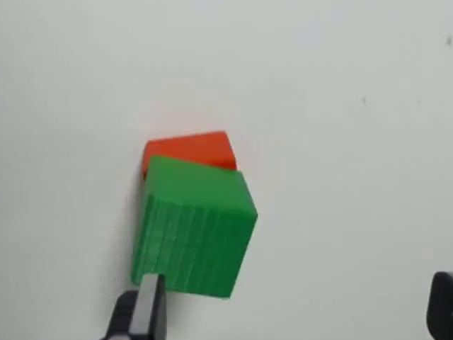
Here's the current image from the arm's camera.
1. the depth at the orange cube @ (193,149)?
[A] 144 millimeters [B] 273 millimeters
[B]
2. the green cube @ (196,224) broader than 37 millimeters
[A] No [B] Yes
[B]
